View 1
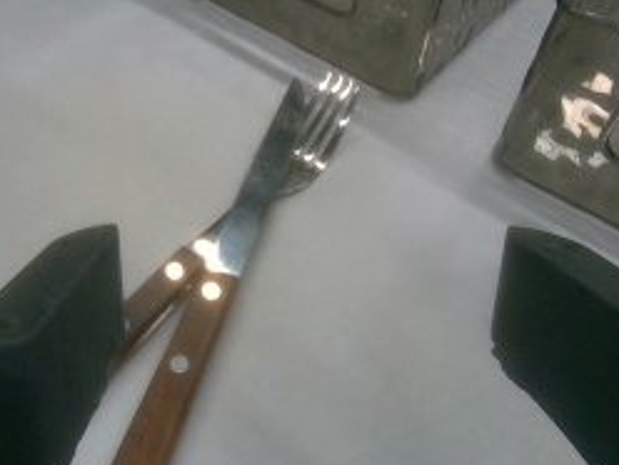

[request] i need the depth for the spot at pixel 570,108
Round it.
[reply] The spot at pixel 570,108 sits about 20 cm away.
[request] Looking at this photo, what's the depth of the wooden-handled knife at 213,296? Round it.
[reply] I'd say 18 cm.
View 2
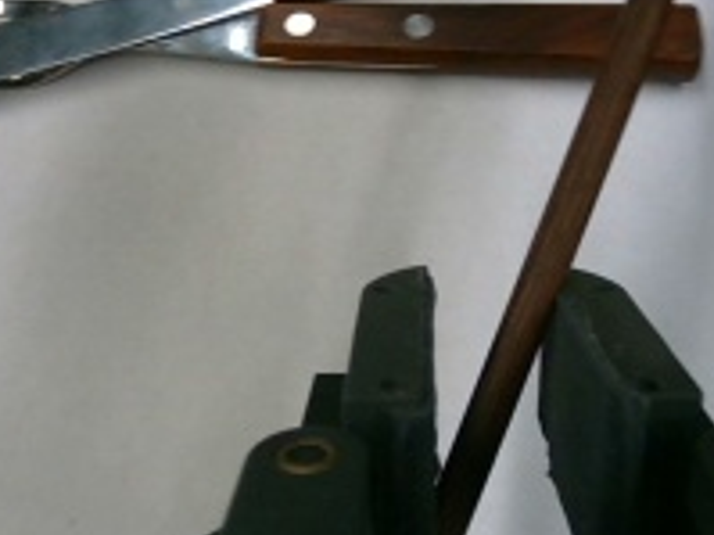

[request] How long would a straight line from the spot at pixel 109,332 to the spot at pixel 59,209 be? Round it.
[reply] Around 3 cm, point to point.
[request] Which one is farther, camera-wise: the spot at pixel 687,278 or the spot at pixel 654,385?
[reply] I think the spot at pixel 687,278.
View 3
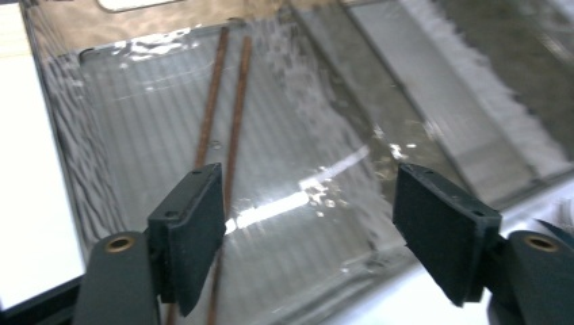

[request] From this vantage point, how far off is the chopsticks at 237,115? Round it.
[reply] About 24 cm.
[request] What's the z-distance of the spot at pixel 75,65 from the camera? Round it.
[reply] Depth: 22 cm.
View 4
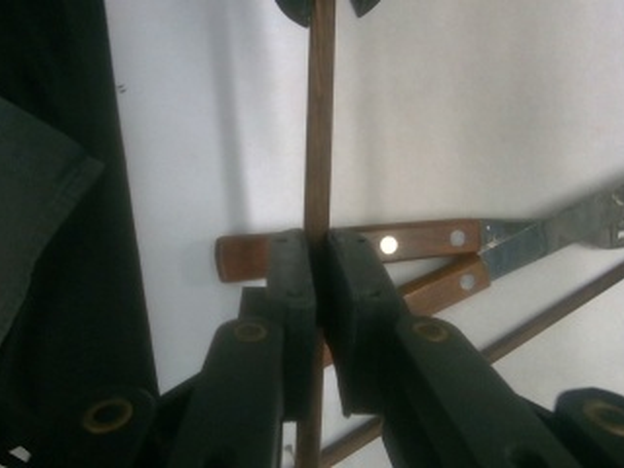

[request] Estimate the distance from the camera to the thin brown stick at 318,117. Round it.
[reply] It's roughly 9 cm from the lens.
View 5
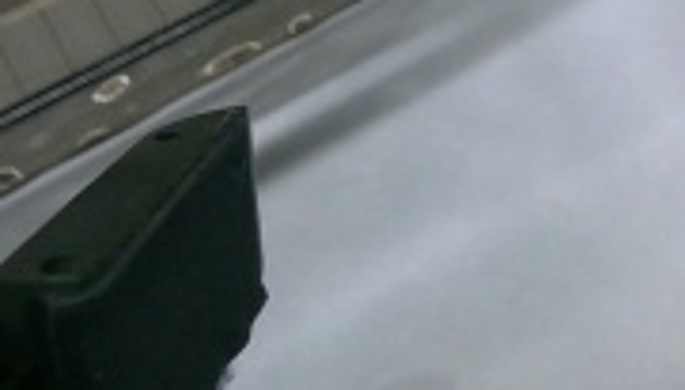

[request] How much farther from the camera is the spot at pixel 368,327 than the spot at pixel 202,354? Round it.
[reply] Something like 8 cm.
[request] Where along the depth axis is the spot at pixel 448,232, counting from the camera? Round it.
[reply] Approximately 17 cm.
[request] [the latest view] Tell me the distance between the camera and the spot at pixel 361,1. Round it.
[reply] Approximately 18 cm.
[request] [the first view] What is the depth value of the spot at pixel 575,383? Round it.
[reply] It's 9 cm away.
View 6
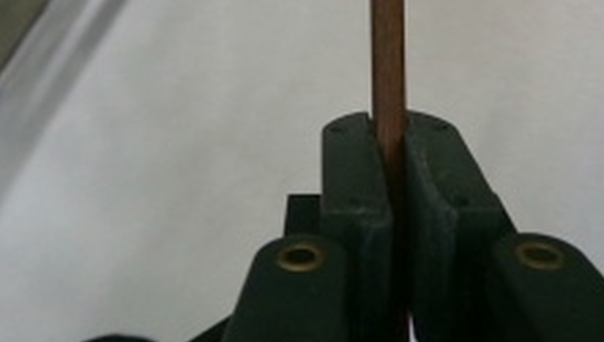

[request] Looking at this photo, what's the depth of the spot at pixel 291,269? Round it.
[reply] Roughly 7 cm.
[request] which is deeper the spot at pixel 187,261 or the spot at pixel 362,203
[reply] The spot at pixel 187,261.
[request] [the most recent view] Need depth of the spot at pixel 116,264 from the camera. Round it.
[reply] About 19 cm.
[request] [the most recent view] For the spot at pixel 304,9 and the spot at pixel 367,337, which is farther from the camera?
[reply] The spot at pixel 304,9 is the farther one.
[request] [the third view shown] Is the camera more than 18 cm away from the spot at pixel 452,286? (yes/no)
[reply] no
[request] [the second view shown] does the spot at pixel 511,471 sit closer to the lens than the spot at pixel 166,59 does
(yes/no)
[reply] yes
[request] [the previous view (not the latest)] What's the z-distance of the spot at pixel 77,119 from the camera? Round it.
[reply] It's about 16 cm away.
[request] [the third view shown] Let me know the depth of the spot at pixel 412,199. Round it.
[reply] 9 cm, roughly.
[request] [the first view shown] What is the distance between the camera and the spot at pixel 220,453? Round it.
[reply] About 17 cm from the camera.
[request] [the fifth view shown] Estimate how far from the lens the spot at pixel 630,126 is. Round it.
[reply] The camera is 17 cm from the spot at pixel 630,126.
